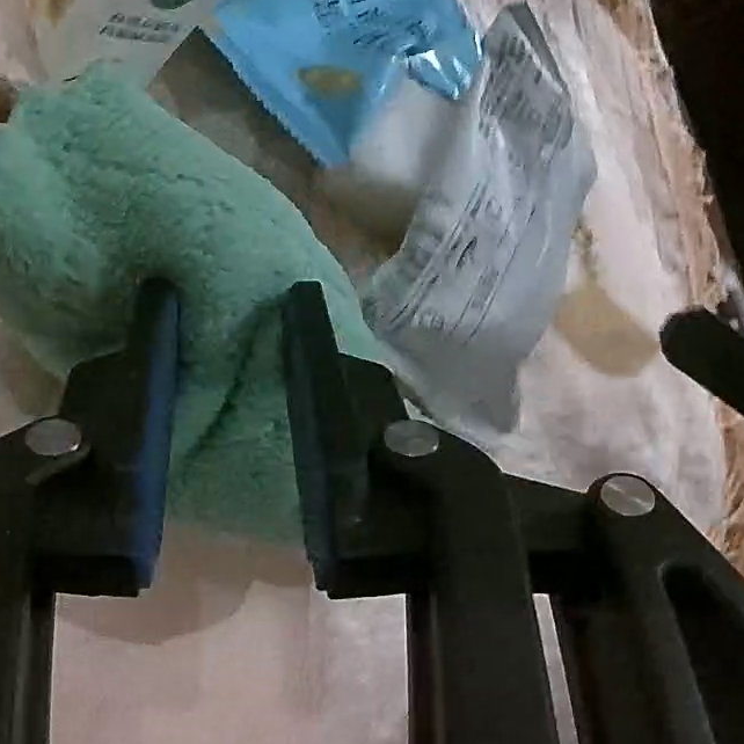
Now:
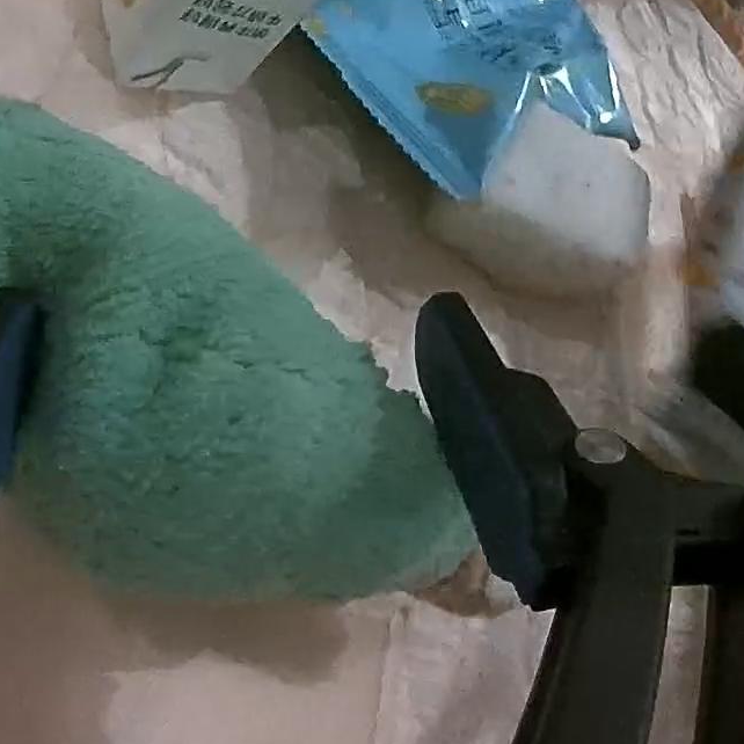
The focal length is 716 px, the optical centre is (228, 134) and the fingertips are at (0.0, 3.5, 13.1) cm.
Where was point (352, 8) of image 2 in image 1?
[246, 7]
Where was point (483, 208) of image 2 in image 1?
[353, 173]
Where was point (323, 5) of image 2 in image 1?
[223, 5]
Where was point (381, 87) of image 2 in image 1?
[268, 74]
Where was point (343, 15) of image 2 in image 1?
[238, 14]
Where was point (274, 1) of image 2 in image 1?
[174, 14]
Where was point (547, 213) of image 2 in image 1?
[411, 175]
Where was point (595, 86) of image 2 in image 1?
[460, 62]
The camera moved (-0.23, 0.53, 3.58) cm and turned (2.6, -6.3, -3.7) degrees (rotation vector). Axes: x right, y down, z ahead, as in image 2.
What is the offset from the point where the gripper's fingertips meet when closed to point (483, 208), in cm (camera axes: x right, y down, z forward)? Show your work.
In image 1: (353, 173)
Lens distortion: too large to triangulate
Estimated depth ≈ 16.0 cm
Right of the camera ≈ 6.0 cm
Down from the camera ≈ 1.7 cm
Offset = (right, down, depth) − fingertips = (6.0, 1.7, 16.0) − (0.0, 3.5, 13.1) = (6.0, -1.8, 2.9) cm
Between the fingers? no
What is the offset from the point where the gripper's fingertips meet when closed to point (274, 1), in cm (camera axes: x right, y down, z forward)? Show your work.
In image 1: (174, 14)
Lens distortion: small
With the camera's turn undone = (174, 14) rotated by (-2.6, 6.3, 3.7) degrees = (260, 47)
Parallax in y = 47 − 1 = 46 px
Pixels from centre = 47 − 134 = -87 px
Depth = (focal length × move down − pixels from centre × move ahead) ÷ parallax = (716 × 0.53 − (-87) × 3.58) ÷ 46 = (379.48 − (-311.46)) ÷ 46 = 690.94 ÷ 46 = 15.0 cm
Right of the camera = (x − centre x) × depth ÷ focal length = (274 − 228) × 15.0 ÷ 716 = 1.0 cm
Down from the camera = (y − centre y) × depth ÷ focal length = (1 − 134) × 15.0 ÷ 716 = -2.8 cm
Offset = (right, down, depth) − fingertips = (1.0, -2.8, 15.0) − (0.0, 3.5, 13.1) = (1.0, -6.3, 1.9) cm
Between the fingers? no
